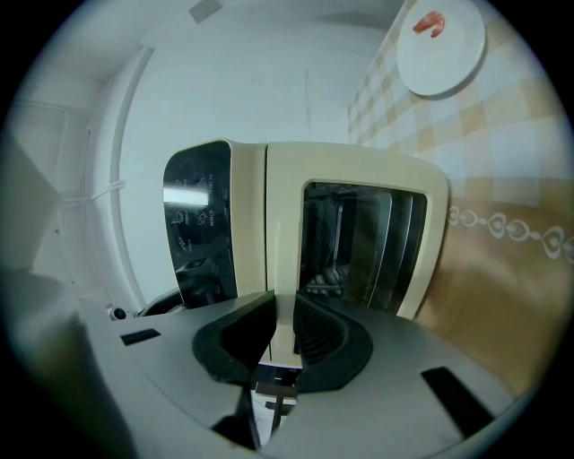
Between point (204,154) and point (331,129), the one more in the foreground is point (204,154).
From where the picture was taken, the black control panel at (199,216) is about 89 mm away.
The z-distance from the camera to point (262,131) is 394 mm.
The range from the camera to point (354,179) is 83 mm.
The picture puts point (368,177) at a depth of 82 mm.
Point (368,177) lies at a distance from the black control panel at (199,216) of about 123 mm.
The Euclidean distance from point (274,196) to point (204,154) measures 58 mm.
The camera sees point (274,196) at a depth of 93 mm.
